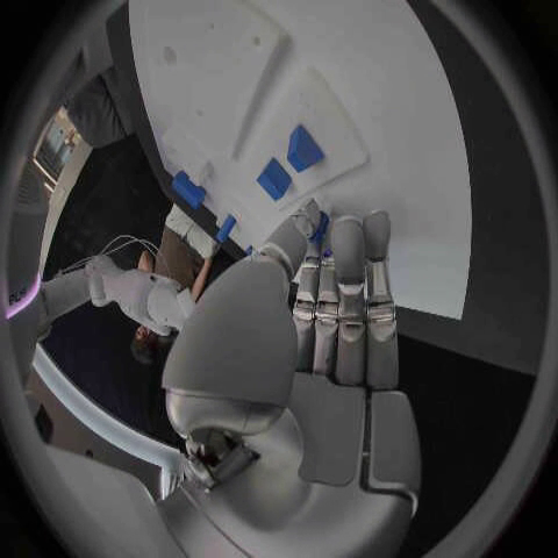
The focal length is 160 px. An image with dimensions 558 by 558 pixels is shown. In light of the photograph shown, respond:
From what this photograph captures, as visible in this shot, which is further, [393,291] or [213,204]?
[213,204]

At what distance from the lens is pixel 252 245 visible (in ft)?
0.995

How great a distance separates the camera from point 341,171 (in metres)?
0.086

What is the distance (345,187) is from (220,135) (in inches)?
4.37

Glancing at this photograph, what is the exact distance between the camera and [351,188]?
0.329 feet

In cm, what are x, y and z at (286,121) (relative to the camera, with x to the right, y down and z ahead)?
(0.3, -7.6, 7.8)

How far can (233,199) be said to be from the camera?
0.673ft

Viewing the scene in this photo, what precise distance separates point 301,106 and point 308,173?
40 millimetres

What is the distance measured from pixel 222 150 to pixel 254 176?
0.037 meters

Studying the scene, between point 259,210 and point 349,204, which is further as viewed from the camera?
point 259,210

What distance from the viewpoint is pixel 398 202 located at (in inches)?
3.32

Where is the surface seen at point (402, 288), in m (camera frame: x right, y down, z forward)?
(0.131, 0.009, 0.142)

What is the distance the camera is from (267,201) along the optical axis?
0.166m

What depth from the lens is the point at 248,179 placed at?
153 mm

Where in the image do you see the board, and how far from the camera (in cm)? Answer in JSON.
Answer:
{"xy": [395, 129], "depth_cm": 5.3}

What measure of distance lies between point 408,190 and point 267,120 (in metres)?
0.097

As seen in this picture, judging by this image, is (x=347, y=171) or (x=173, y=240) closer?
(x=347, y=171)

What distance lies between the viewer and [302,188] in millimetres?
118
